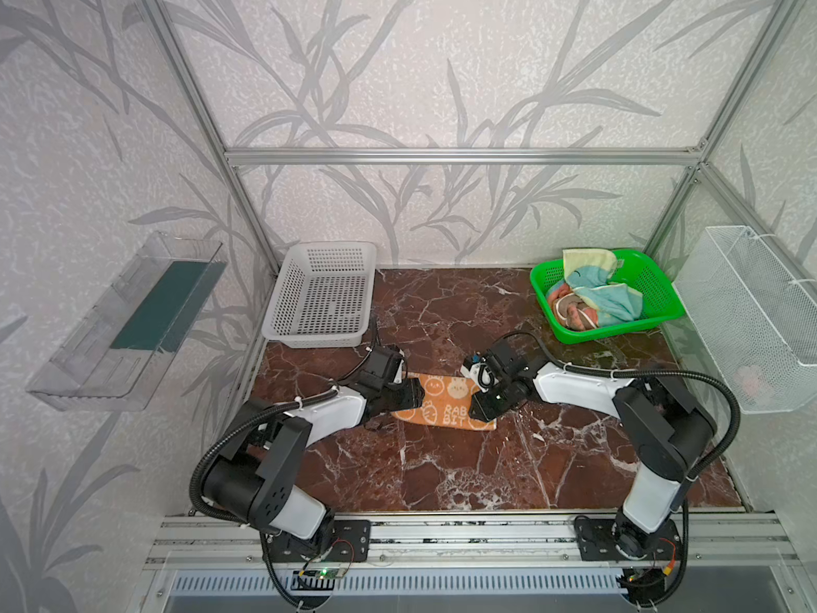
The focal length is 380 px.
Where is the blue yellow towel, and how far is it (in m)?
(588, 272), 1.138 m
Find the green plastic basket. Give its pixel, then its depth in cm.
(660, 303), 109.5 cm
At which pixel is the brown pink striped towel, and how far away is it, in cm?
(575, 310), 103.9 cm
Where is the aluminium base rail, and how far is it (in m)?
(683, 551), 0.738 m
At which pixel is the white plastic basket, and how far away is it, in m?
(322, 297), 1.156 m
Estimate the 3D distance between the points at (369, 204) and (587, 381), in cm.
78.3
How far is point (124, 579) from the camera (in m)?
0.687
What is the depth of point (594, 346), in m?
1.057
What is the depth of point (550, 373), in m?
0.656
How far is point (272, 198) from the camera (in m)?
1.076
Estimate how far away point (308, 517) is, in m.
0.614
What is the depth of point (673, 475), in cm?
48.8
